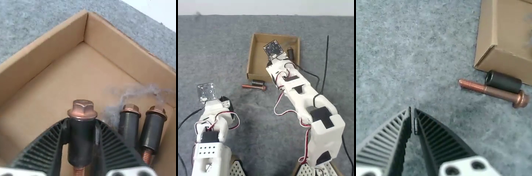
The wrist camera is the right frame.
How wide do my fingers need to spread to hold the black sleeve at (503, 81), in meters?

Width-wise, the black sleeve at (503, 81) comes in at 0.018 meters.

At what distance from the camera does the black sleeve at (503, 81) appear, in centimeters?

The estimated depth of the black sleeve at (503, 81) from the camera is 18.9 centimeters.

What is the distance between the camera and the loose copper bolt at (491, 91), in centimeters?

The loose copper bolt at (491, 91) appears at a camera distance of 19.0 centimeters.

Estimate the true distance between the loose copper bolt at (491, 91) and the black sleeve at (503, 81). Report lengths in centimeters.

Between the loose copper bolt at (491, 91) and the black sleeve at (503, 81), the distance is 1.7 centimeters.

